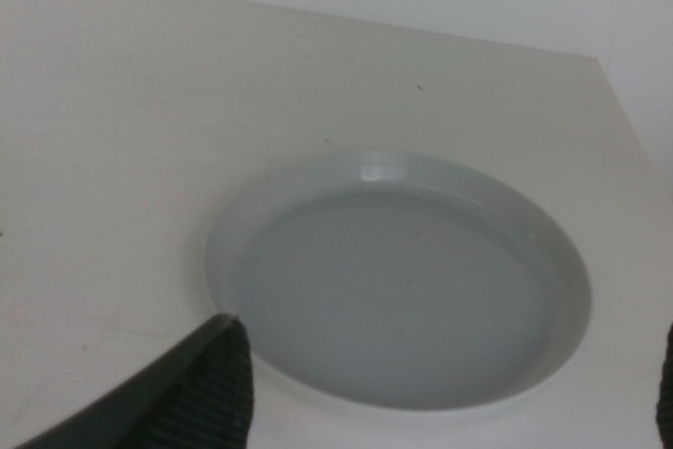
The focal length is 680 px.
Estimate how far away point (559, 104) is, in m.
0.540
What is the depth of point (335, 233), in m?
0.362
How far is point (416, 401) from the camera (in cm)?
28.4
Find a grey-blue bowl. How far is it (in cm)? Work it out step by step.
Location: (398, 281)
Endpoints: (204, 263), (591, 298)
Span in pixels = sqrt((591 - 204)**2 + (298 - 263)**2) = 389 px
Real span ~ 18.5 cm
Depth = focal length * real span / span in pixels = 680 * 18.5 / 389 = 32.3 cm
